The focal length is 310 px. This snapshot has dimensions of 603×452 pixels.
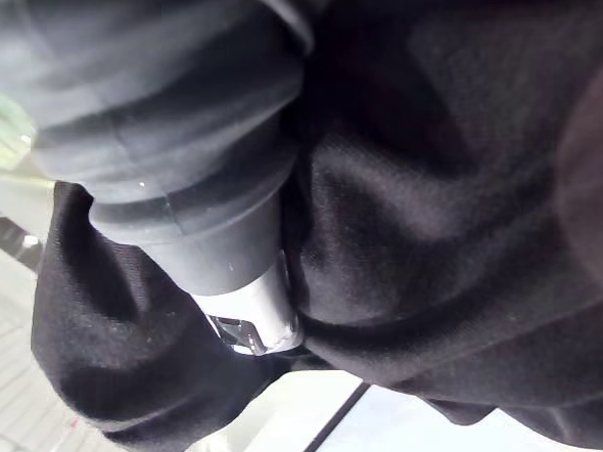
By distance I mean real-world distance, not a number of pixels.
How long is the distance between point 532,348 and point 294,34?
93mm

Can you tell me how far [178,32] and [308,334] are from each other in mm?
77

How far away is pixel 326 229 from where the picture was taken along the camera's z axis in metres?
0.066

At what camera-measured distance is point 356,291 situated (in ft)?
0.229

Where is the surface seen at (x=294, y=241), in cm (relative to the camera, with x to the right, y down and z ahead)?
(-0.2, 0.4, 7.2)

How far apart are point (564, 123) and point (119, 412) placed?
0.435ft

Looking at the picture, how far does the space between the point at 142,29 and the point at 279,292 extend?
5.7cm

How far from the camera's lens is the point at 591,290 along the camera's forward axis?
0.074 metres

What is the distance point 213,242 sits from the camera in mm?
59

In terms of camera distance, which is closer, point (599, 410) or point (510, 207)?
point (510, 207)

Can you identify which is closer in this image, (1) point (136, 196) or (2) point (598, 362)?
(1) point (136, 196)

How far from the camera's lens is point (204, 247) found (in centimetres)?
6.0

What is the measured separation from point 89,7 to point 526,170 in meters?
0.081

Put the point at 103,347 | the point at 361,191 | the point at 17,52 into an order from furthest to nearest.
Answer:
the point at 103,347, the point at 361,191, the point at 17,52

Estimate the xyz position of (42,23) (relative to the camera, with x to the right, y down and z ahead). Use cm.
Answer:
(-3.2, -2.5, 3.7)

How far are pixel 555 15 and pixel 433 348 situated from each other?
0.226 ft

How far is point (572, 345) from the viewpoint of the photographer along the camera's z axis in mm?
78

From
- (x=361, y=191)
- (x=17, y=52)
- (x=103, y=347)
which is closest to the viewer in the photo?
(x=17, y=52)

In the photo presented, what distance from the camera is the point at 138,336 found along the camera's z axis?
0.279ft

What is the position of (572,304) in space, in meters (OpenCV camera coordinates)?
(0.064, 0.018, 0.074)

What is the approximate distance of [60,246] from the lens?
0.263 ft

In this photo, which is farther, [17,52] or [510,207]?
[510,207]

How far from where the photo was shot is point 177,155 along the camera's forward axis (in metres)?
0.052
